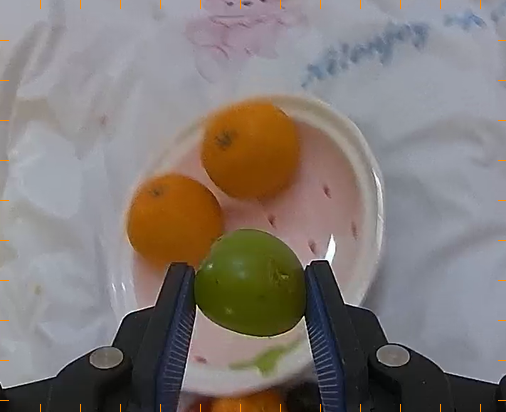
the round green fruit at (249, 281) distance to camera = 117 mm
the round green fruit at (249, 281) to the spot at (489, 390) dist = 67 mm
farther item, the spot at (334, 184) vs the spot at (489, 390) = the spot at (334, 184)
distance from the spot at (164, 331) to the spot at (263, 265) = 36 mm
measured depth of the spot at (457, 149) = 221 mm
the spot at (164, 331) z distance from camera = 92 mm
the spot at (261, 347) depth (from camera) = 247 mm
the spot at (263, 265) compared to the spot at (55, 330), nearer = the spot at (263, 265)
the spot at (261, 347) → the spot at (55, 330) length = 187 mm
